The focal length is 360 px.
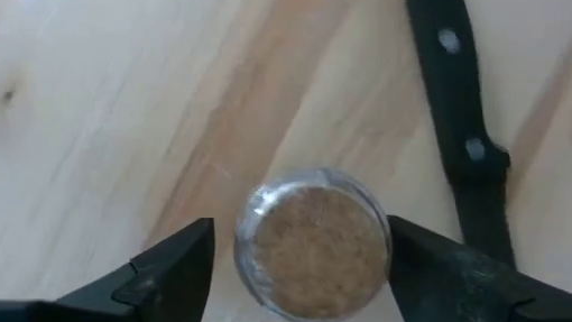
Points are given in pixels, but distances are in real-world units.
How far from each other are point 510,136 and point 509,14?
1.88 inches

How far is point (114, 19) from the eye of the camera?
146mm

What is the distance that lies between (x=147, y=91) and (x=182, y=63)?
0.018m

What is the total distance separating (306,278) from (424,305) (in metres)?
0.026

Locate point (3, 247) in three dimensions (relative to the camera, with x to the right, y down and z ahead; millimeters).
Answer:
(-114, 35, 137)

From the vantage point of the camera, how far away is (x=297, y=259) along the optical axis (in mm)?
86

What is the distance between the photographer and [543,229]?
0.460ft

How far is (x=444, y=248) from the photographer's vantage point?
83mm

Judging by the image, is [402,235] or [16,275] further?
[16,275]

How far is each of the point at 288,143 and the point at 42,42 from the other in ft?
0.365

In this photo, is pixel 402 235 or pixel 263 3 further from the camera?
pixel 263 3

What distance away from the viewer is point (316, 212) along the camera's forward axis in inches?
3.36

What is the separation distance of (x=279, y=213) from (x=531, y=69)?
12.2cm

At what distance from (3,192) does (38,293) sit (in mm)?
44

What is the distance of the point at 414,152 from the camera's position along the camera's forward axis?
142mm

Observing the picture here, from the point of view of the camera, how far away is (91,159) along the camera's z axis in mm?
141

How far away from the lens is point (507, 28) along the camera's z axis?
0.481ft

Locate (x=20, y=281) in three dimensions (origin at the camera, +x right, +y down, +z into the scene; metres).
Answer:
(-0.107, 0.048, 0.136)

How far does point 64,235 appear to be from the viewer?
0.453 ft

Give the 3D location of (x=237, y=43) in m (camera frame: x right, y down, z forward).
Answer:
(-0.020, -0.047, 0.145)
